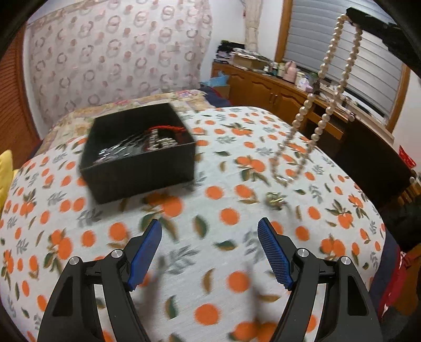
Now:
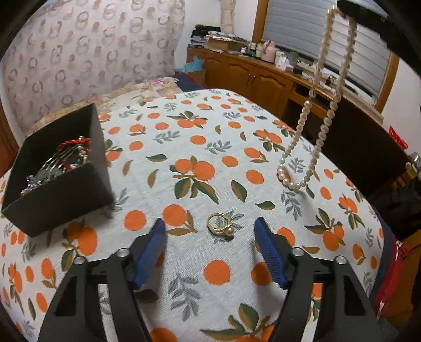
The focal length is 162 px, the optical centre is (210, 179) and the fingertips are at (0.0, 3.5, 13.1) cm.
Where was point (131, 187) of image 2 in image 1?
[207, 171]
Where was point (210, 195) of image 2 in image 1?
[265, 181]
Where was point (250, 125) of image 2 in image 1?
[283, 139]
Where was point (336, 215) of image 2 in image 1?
[347, 206]
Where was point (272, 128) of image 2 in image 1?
[299, 142]
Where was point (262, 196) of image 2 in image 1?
[297, 186]
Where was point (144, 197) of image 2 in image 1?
[219, 178]
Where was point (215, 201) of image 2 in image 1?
[269, 185]
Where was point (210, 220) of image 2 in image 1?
[267, 196]
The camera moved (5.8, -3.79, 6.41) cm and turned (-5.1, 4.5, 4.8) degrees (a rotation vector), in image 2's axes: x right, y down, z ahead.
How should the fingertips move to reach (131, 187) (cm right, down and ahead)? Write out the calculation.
In image 1: (207, 171)
Lens distortion: too large to triangulate
Estimated depth ≈ 15.1 cm
Right of the camera ≈ -8.0 cm
Down from the camera ≈ 0.9 cm
From the fingertips = (right, down, depth) - fingertips = (-8.0, 0.9, 15.1) - (0.0, 3.5, 13.1) = (-8.0, -2.6, 2.0) cm
Between the fingers? no
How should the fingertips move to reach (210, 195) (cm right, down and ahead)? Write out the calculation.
In image 1: (265, 181)
Lens distortion: too large to triangulate
Estimated depth ≈ 15.8 cm
Right of the camera = (x - centre x) * depth / focal length = (210 - 210) * 15.8 / 162 = 0.0 cm
Down from the camera = (y - centre y) * depth / focal length = (195 - 179) * 15.8 / 162 = 1.6 cm
From the fingertips = (right, down, depth) - fingertips = (0.0, 1.6, 15.8) - (0.0, 3.5, 13.1) = (0.0, -1.9, 2.7) cm
Between the fingers? no
